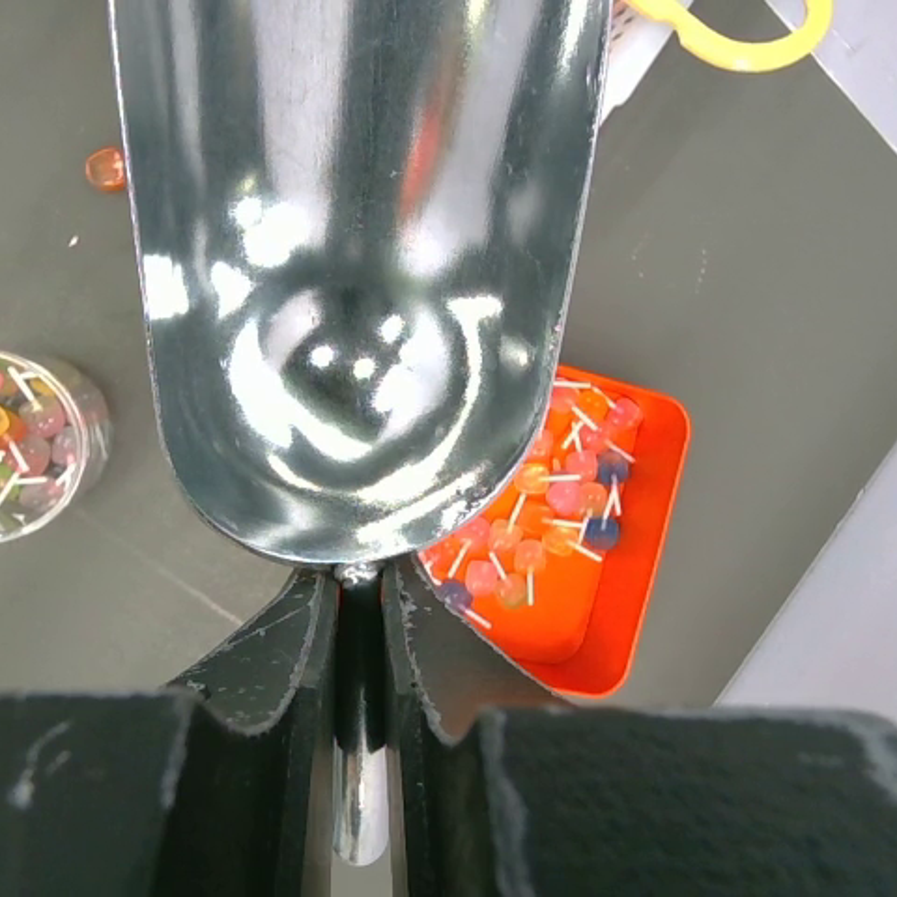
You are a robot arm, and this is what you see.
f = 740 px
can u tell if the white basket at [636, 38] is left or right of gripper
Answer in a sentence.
For alignment with the white basket at [636, 38], the direction of travel is right.

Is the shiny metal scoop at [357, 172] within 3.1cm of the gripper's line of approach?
no

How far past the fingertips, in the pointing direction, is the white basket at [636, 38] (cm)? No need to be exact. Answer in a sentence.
The approach depth from the fingertips to the white basket at [636, 38] is about 30cm.

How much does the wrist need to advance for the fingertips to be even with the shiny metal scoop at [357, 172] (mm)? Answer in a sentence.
The shiny metal scoop at [357, 172] lies ahead of the gripper tips, along the gripper axis, by 20mm.

